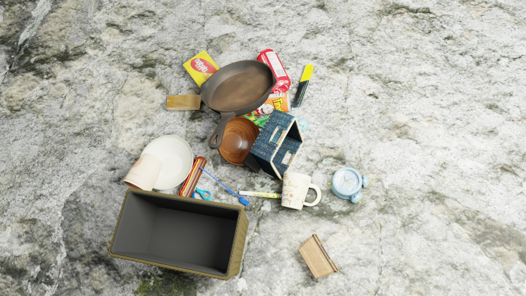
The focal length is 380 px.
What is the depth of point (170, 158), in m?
1.152
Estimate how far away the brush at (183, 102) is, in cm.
125.4
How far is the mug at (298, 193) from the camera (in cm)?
108.6
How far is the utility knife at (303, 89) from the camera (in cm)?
121.1
